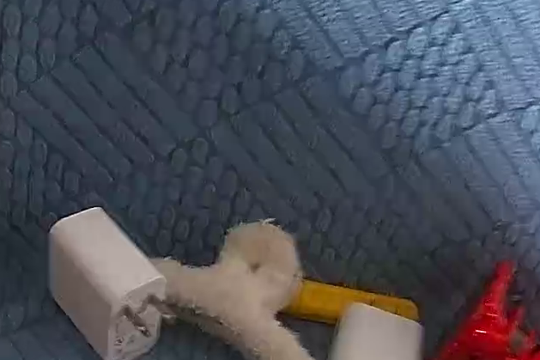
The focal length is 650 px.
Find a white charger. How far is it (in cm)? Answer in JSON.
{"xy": [104, 288], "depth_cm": 27.2}
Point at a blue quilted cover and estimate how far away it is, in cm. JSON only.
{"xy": [304, 69], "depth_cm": 25.5}
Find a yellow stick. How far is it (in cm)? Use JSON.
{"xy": [340, 297], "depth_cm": 32.1}
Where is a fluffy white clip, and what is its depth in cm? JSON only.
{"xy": [252, 301], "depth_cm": 28.3}
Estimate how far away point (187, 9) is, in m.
0.238
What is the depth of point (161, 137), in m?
0.275
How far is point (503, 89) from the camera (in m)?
0.252
